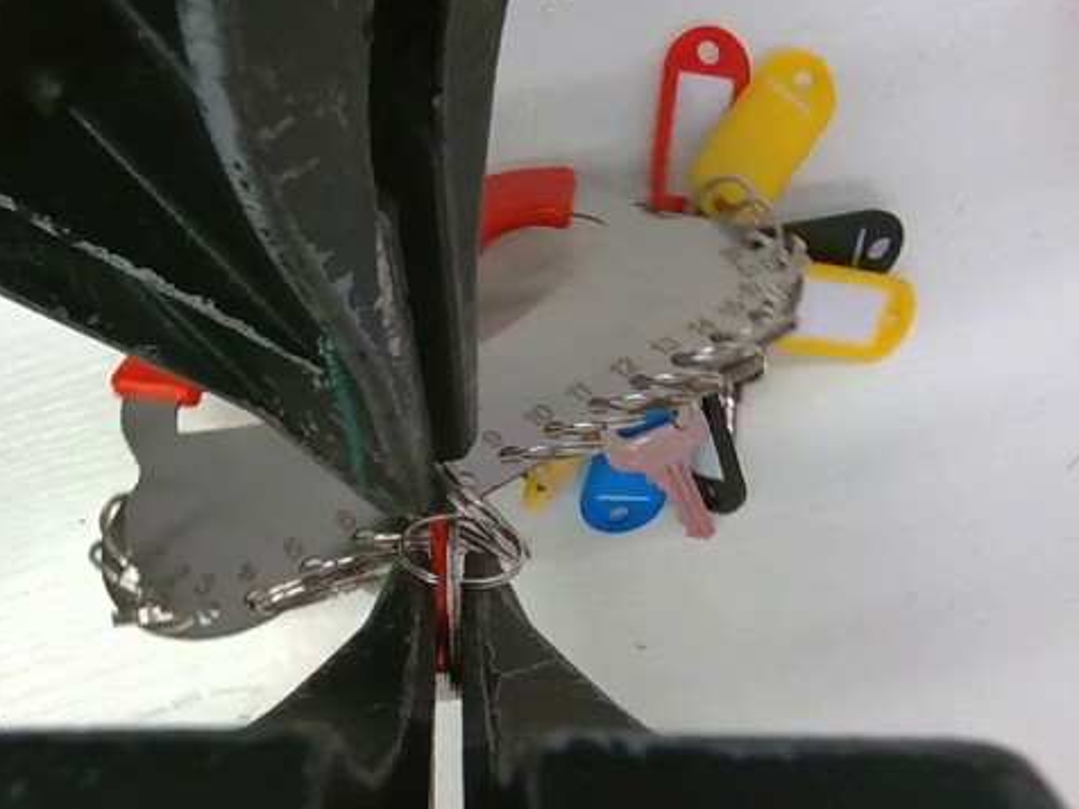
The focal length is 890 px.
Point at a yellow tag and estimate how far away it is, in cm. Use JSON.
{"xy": [769, 130], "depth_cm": 21.2}
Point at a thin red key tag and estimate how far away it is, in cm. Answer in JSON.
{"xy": [708, 66], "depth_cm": 21.5}
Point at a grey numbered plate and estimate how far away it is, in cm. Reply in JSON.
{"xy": [592, 304], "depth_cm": 17.2}
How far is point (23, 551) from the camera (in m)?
0.224
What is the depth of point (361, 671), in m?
0.092
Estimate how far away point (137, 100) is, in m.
0.087
